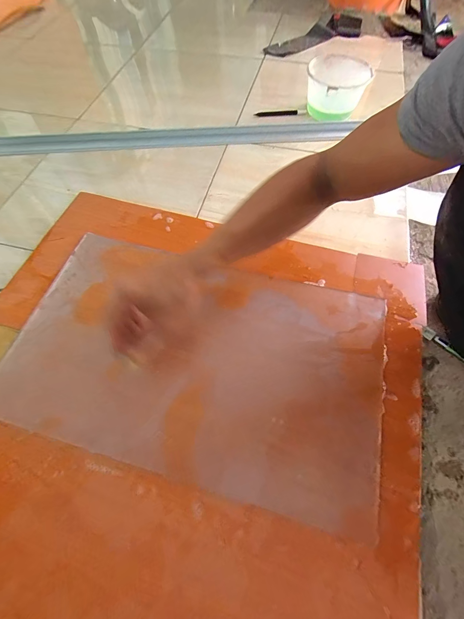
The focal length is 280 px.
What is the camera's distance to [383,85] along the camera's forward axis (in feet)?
2.53

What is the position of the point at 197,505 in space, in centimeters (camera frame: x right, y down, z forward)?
(-4.0, 22.8, 32.3)

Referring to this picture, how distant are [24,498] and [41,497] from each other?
20 mm

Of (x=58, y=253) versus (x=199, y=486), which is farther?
(x=58, y=253)

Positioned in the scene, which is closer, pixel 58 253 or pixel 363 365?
pixel 363 365

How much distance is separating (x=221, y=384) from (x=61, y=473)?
0.22 meters

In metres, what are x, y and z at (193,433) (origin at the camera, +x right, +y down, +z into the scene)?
(-0.050, 0.159, 0.357)

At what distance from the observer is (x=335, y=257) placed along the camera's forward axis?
48.2 cm

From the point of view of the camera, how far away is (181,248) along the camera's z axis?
48.5 centimetres

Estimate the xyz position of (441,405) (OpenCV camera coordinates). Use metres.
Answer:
(0.299, 0.137, 0.397)

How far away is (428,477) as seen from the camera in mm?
355

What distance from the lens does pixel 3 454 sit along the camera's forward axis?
348mm

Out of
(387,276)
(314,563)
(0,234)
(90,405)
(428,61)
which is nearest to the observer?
(314,563)

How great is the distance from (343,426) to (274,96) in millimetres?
806

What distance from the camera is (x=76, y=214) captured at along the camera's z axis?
523mm

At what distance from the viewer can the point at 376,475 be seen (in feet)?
1.09

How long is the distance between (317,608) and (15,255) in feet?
2.21

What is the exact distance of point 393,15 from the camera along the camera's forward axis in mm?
927

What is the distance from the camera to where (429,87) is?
0.699ft

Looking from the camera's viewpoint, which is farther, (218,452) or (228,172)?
(228,172)

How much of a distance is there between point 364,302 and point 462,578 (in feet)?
1.12

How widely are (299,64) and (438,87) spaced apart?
0.80 m

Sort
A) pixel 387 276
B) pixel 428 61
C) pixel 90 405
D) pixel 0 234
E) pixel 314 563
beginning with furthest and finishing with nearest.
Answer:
pixel 428 61 → pixel 0 234 → pixel 387 276 → pixel 90 405 → pixel 314 563
